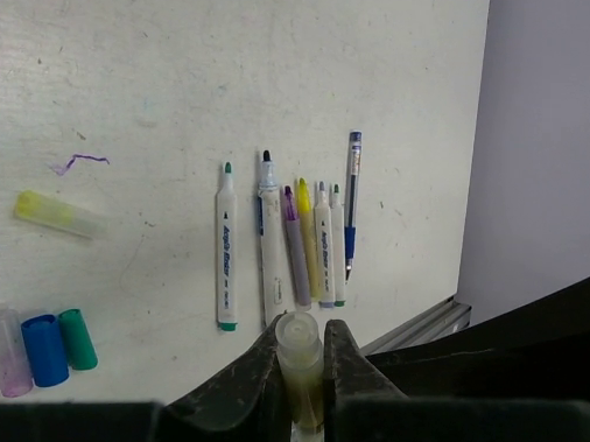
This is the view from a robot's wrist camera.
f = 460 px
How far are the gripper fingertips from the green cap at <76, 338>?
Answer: 14.1 centimetres.
